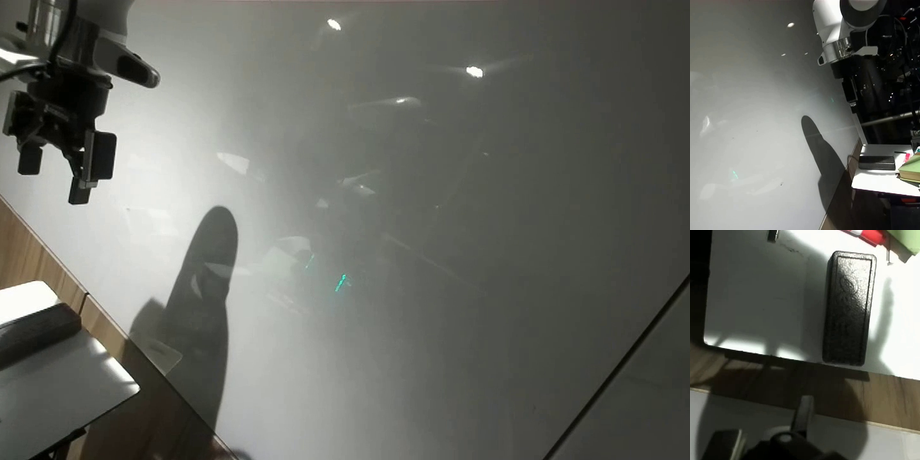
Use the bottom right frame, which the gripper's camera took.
true length of the duster at (849, 310) (cm): 13.2
width of the duster at (849, 310) (cm): 5.4
the duster at (849, 310) distance from the red-tipped pen at (866, 233) (cm): 8.7
the red-tipped pen at (866, 233) z-depth (cm): 35.0
